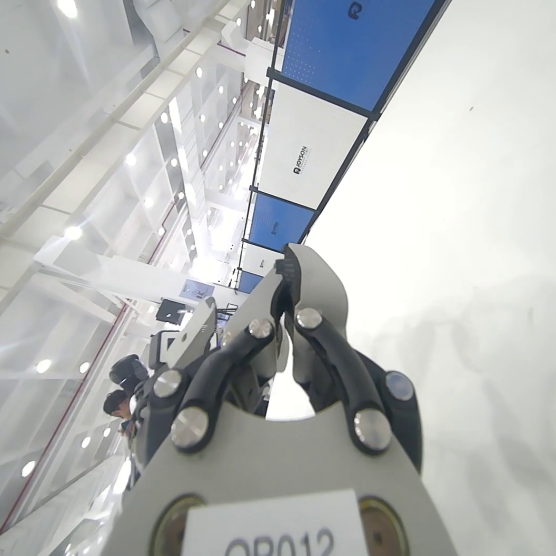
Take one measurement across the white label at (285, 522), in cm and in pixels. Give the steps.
True span ≈ 3.5 cm
Edges: (186, 522), (360, 522)
Span in pixels = 360 - 186 = 174 px
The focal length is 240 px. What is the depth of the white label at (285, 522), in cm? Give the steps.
Depth = focal length × true span / span in pixels = 240 × 3.5 / 174 = 4.8 cm
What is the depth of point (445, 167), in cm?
20.6
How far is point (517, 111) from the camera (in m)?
0.15
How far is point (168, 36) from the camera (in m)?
4.70
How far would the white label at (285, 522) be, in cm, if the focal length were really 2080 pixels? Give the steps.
Depth = focal length × true span / span in pixels = 2080 × 3.5 / 174 = 41.8 cm
